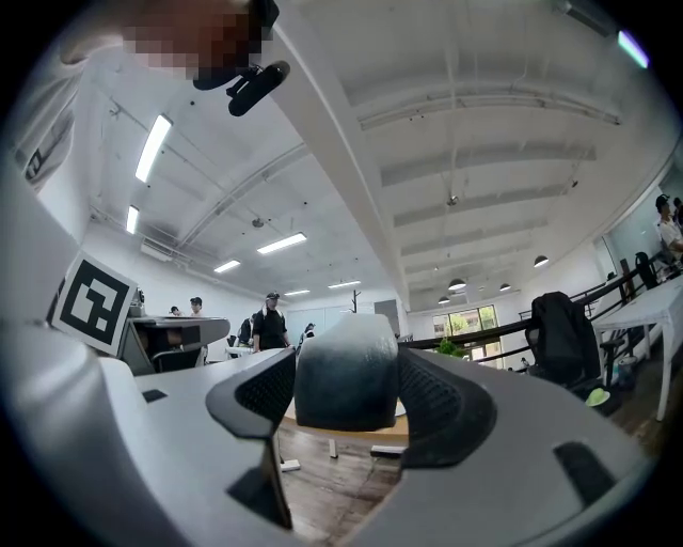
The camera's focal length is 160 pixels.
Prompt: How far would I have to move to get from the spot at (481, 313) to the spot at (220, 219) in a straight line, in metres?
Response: 10.17 meters.

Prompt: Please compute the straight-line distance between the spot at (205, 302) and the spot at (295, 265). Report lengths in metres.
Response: 3.60 meters.

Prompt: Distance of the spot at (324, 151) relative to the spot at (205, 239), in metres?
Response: 5.09 meters.

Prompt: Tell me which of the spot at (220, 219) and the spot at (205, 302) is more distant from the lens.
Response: The spot at (205, 302).

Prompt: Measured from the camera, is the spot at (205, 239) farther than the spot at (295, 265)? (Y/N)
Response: N.

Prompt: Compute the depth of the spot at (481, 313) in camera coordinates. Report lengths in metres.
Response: 5.96 meters.

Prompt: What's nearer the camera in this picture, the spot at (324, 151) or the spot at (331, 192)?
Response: The spot at (324, 151).

